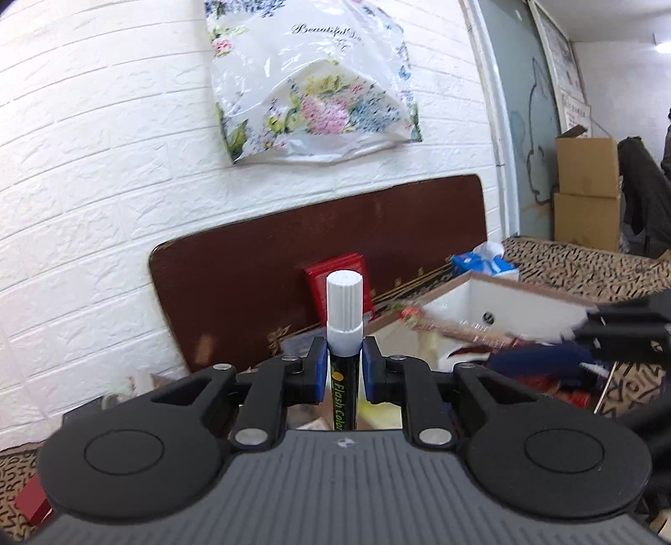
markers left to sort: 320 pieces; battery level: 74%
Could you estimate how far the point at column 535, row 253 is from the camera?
27.7 in.
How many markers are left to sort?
There are 320 pieces left to sort.
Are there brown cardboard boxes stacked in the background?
Yes, brown cardboard boxes are stacked in the background on the right.
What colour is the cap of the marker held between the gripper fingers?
The marker's cap is white.
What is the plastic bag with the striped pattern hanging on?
The plastic bag on the brick-patterned wall has a floral print, not stripes.
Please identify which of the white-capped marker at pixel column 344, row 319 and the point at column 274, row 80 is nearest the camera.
The white-capped marker at pixel column 344, row 319.
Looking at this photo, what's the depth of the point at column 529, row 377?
5.5 in.
